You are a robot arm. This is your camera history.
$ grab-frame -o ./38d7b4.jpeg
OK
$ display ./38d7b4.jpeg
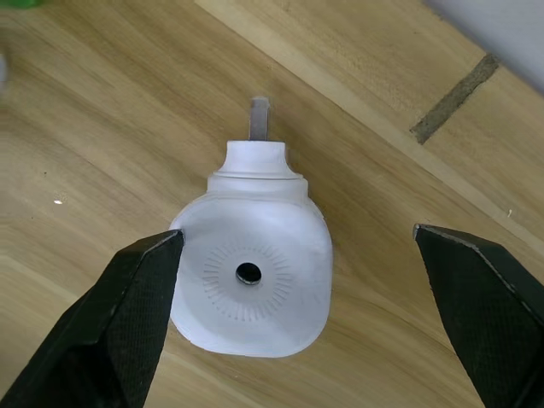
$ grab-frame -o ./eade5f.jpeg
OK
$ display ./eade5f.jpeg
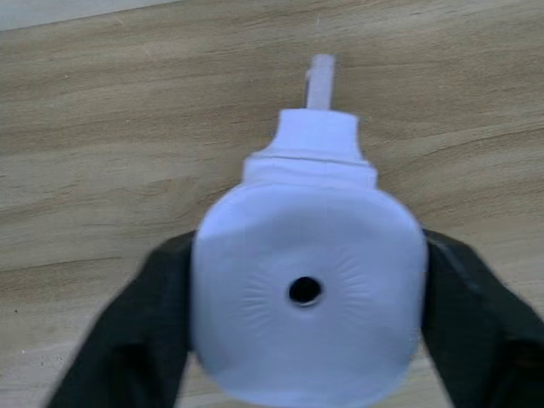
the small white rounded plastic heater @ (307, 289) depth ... 82 millimeters
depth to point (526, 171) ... 112 millimeters
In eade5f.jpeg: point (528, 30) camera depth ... 109 millimeters
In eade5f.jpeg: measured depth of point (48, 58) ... 112 millimeters
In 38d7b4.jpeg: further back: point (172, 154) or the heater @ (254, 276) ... point (172, 154)
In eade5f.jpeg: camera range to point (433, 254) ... 80 millimeters
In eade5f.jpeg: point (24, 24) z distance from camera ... 113 millimeters
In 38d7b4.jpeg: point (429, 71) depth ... 138 millimeters
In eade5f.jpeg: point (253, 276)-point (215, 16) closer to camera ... point (253, 276)
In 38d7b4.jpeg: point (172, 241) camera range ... 90 millimeters
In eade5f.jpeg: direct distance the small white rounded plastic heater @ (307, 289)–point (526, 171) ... 90 millimeters
